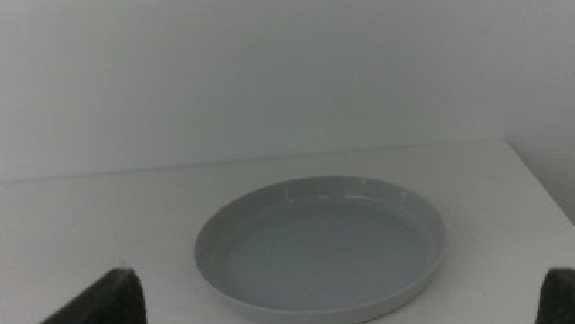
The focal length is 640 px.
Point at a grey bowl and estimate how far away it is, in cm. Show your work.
Position in the image: (321, 247)
Edge pixels: (195, 252), (442, 252)
Span in pixels = 442 - 195 = 247 px
Actual span ≈ 17.9 cm
Depth = focal length × actual span / span in pixels = 640 × 17.9 / 247 = 46.4 cm
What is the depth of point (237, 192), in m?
0.595
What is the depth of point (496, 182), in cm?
58.0
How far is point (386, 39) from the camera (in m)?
0.619
